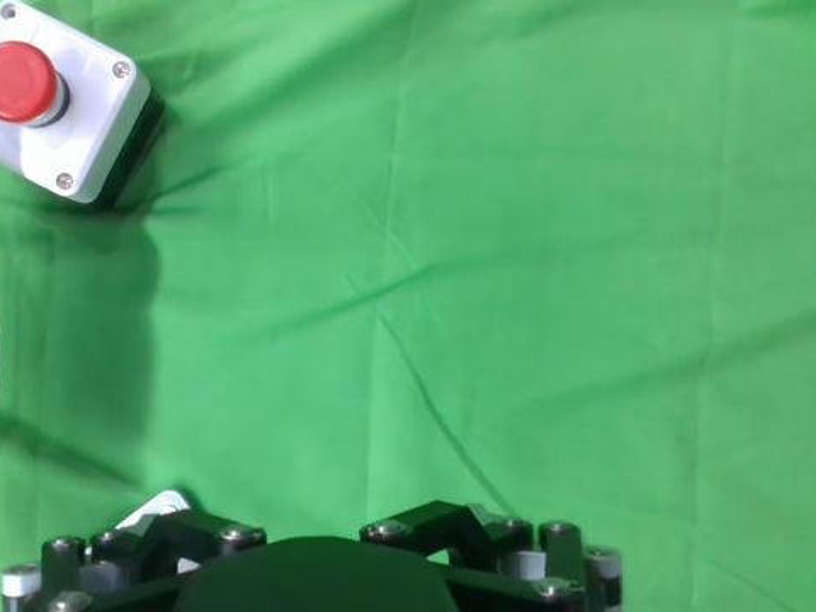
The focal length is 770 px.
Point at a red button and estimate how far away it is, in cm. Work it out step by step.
Pixel: (12, 73)
Edge pixels: (16, 41), (16, 121)
Span in pixels = 121 - 41 = 80 px
Real span ≈ 3.3 cm
Distance = focal length * real span / span in pixels = 770 * 3.3 / 80 = 31.8 cm
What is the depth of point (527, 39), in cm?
42.8
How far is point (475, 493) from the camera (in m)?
0.429
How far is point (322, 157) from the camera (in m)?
0.426
